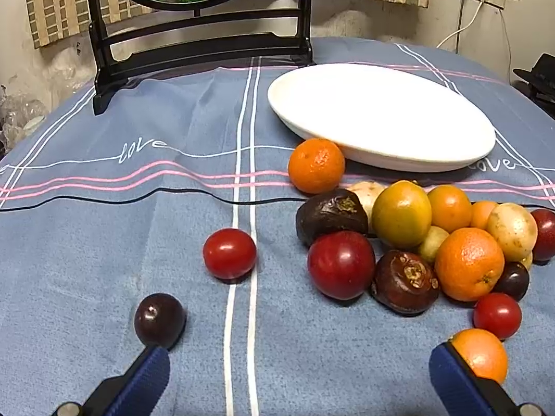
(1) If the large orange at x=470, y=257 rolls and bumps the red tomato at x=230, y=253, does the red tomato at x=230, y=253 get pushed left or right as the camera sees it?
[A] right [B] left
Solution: B
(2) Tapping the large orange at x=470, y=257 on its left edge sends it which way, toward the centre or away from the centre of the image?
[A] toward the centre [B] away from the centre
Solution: B
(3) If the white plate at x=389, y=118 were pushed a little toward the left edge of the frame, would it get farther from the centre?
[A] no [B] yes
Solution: A
